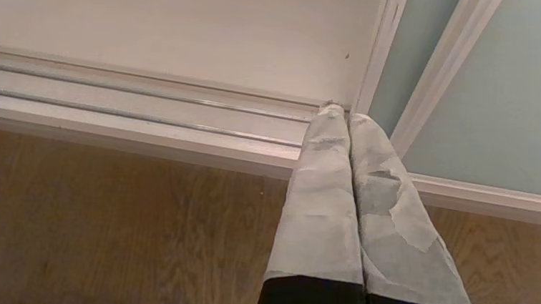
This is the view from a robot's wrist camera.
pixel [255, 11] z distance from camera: 0.760 meters
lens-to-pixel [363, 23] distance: 0.742 meters
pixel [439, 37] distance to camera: 0.413 meters
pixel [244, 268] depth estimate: 0.691 meters
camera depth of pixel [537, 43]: 0.350 meters
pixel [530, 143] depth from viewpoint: 0.499 meters
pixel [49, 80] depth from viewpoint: 0.733 meters
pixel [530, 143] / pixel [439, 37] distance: 0.190 meters
